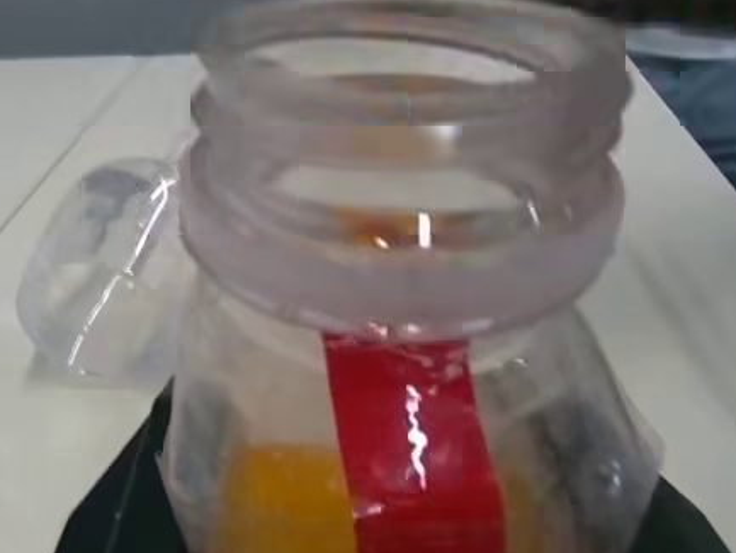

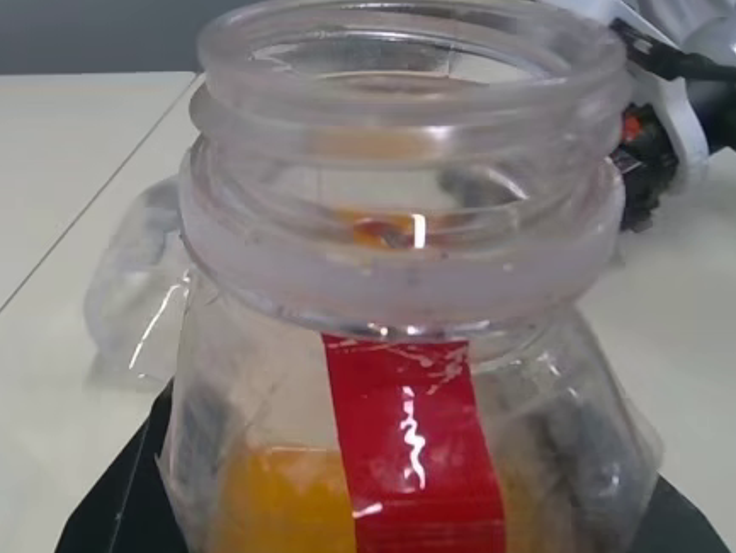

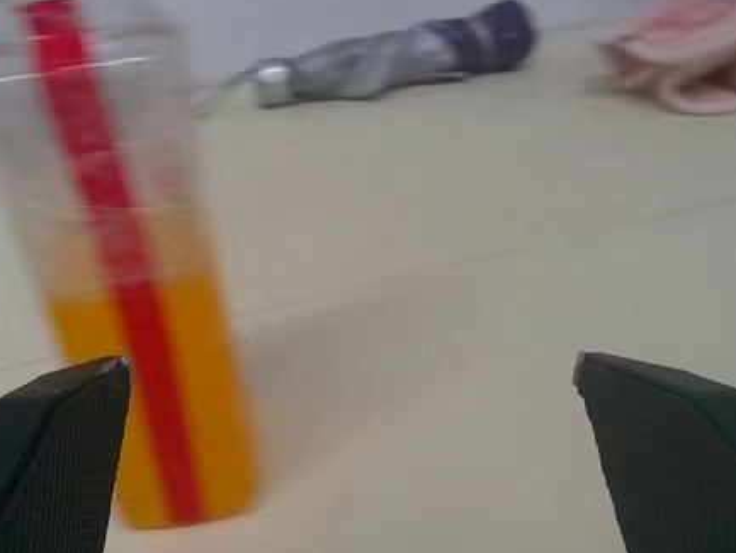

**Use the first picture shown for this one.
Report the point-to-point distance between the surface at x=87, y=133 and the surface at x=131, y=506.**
45.2 cm.

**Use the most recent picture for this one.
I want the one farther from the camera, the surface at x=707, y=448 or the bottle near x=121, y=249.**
The bottle near x=121, y=249.

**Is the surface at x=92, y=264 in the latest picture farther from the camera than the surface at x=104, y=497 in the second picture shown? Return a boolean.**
True

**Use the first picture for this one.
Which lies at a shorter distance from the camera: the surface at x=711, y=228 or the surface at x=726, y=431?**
The surface at x=726, y=431.

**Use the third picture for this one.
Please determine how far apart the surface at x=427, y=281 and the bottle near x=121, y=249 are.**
17.2 cm.

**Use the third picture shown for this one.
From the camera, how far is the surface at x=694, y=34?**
48.4 cm.

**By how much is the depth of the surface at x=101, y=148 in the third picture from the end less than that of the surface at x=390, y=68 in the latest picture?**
11.0 cm.

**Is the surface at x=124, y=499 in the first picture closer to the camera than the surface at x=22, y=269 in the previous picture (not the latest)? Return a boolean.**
True

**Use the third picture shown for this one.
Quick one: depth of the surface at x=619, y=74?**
51.8 cm.

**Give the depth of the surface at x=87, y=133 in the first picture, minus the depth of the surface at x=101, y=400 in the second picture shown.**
19.4 cm.

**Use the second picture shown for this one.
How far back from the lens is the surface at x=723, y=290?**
32.1 cm.

